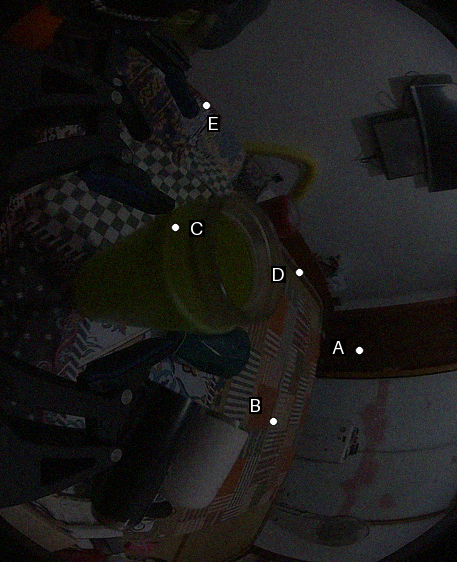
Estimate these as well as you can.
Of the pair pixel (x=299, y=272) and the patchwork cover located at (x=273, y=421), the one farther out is pixel (x=299, y=272).
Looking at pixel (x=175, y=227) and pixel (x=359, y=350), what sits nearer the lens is pixel (x=175, y=227).
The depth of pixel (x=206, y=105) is 43 cm.
